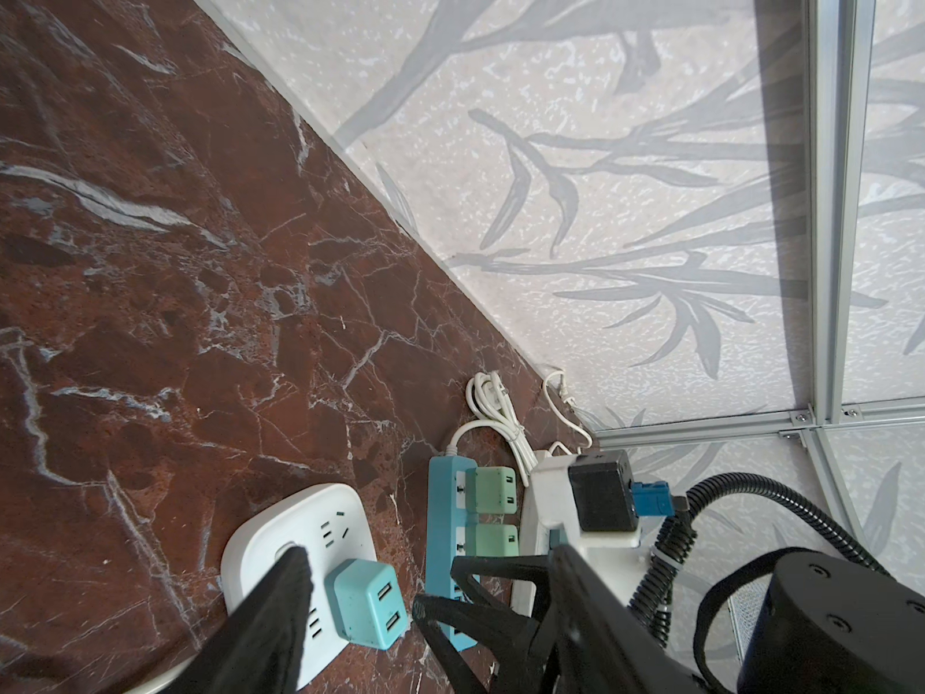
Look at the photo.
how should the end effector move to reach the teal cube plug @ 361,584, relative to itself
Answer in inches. Left: 1.6 inches, down: 5.8 inches and forward: 3.7 inches
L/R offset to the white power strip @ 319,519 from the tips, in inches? Left: 3.0 inches
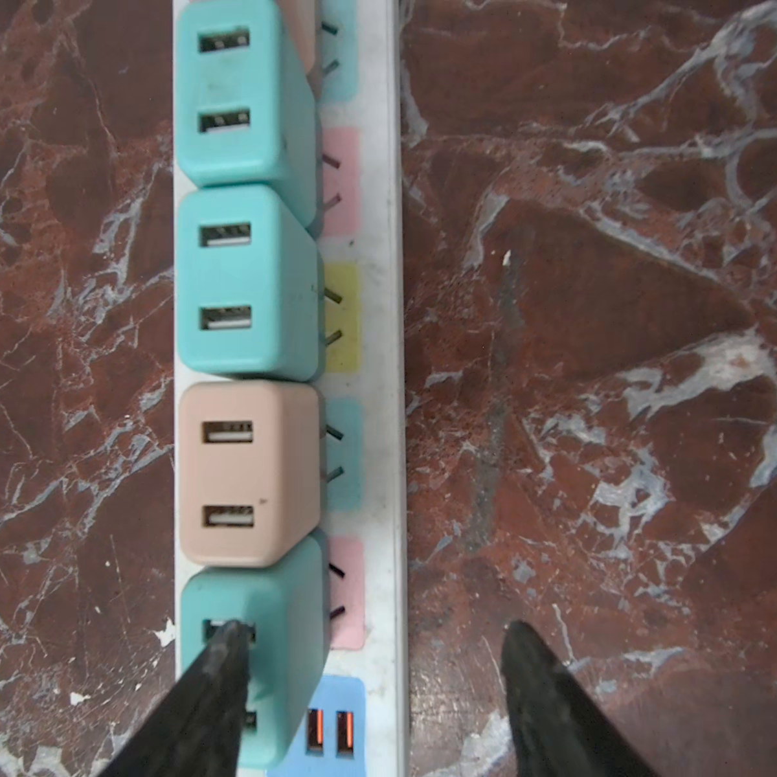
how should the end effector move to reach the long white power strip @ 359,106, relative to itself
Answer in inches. Left: 0.1 inches, up: 4.0 inches and forward: 4.2 inches
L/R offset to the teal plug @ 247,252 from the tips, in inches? Left: 1.0 inches
